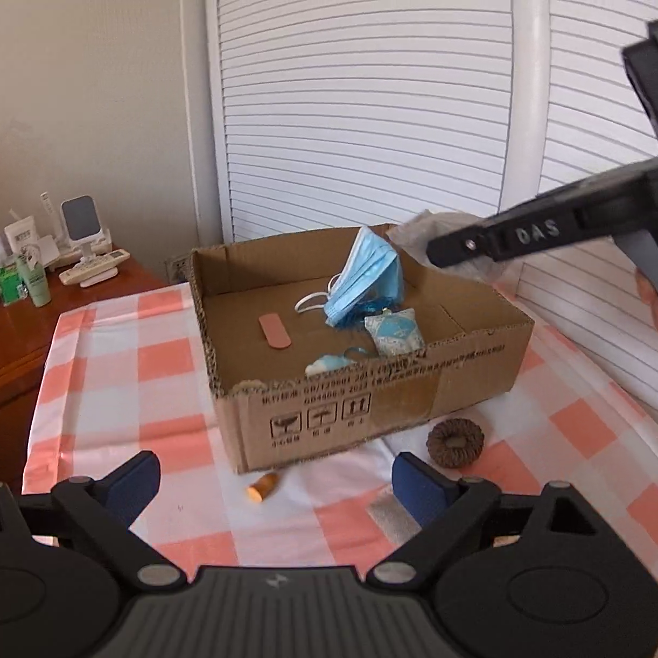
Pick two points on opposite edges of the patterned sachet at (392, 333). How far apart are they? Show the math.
Real span ≈ 4.2 cm
Opposite edges: (372, 338), (418, 327)
Span in the image = √((418 - 372)² + (338 - 327)²) = 47 px
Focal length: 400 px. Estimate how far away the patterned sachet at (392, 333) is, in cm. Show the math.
Depth = focal length × real span / span in the image = 400 × 4.2 / 47 = 35.7 cm
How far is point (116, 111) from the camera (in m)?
0.754
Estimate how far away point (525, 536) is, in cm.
6.4
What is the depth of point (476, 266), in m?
0.204
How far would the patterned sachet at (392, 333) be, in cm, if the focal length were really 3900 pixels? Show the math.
Depth = focal length × real span / span in the image = 3900 × 4.2 / 47 = 348.5 cm
